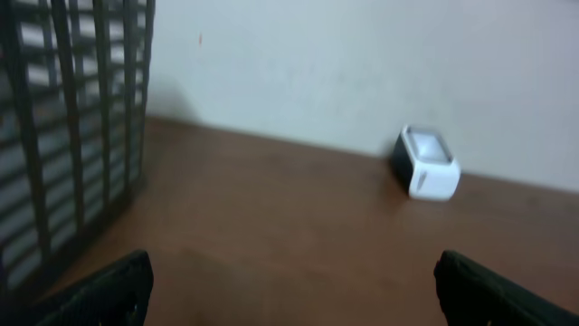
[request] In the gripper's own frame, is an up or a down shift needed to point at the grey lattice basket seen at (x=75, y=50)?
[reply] up
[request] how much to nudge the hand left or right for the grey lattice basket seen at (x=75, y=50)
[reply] left 6.0 inches
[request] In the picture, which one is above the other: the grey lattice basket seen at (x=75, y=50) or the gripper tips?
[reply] the grey lattice basket seen at (x=75, y=50)
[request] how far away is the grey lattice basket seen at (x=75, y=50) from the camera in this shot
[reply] 8.1 inches
